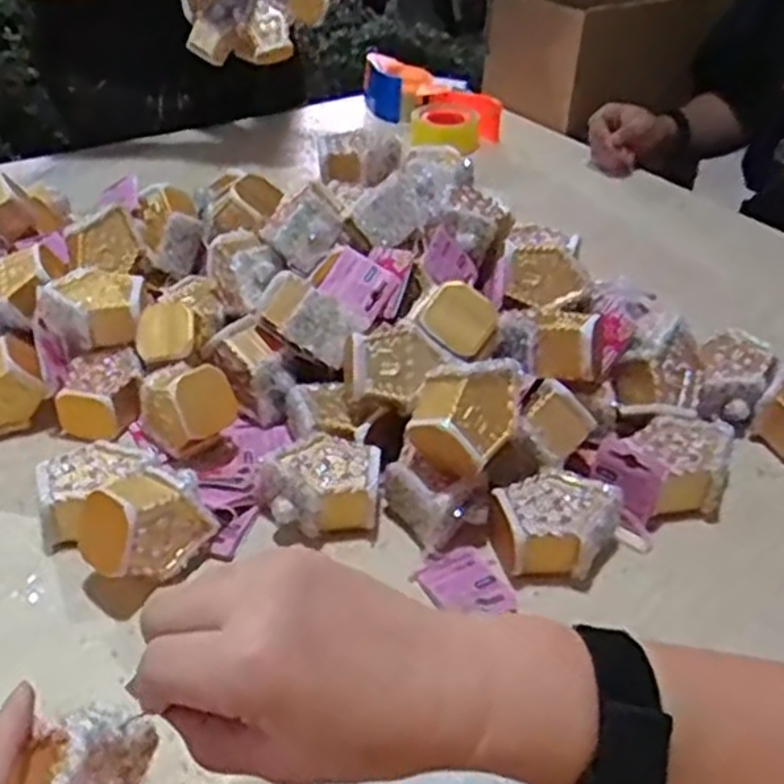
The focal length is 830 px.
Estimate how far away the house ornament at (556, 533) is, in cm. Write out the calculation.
Edge pixels: (490, 520), (619, 520)
Actual span ≈ 8.7 cm
Apparent span = 619 − 490 = 129 px
Distance = focal length × actual span / apparent span = 830 × 8.7 / 129 = 56.0 cm
